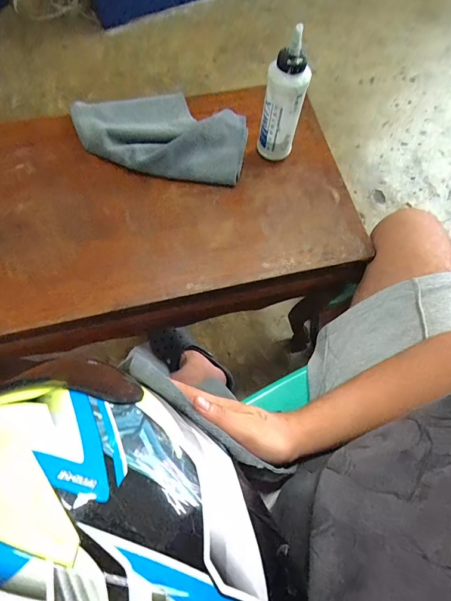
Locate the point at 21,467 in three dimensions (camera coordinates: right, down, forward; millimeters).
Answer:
(-127, 104, 220)

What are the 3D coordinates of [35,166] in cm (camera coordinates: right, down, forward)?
(-32.3, -22.8, 60.2)

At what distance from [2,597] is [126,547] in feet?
0.207

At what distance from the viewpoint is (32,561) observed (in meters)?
0.192

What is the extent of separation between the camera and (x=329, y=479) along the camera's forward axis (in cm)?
32.0

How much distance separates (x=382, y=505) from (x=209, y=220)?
444 mm

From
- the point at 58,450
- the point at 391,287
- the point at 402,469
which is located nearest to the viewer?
the point at 58,450

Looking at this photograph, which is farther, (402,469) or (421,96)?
(421,96)

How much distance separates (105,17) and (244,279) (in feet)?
6.046

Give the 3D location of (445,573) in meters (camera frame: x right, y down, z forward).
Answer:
(0.116, 0.144, 0.187)

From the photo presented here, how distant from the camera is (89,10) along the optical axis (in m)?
1.431

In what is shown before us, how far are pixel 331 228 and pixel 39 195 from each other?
482mm

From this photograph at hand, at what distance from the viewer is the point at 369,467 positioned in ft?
1.005

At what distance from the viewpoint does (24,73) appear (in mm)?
1345

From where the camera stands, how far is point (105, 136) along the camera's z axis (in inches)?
23.26

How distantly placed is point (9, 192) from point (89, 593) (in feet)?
1.945

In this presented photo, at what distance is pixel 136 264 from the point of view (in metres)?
0.549

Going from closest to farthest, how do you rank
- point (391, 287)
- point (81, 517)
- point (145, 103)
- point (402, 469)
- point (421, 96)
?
1. point (81, 517)
2. point (402, 469)
3. point (391, 287)
4. point (145, 103)
5. point (421, 96)

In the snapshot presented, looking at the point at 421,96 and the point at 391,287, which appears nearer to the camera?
the point at 391,287

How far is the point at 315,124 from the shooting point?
63.8 cm

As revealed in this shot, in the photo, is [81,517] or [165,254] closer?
[81,517]

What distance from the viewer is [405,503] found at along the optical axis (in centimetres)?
25.4

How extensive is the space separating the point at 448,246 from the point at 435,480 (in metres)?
0.373
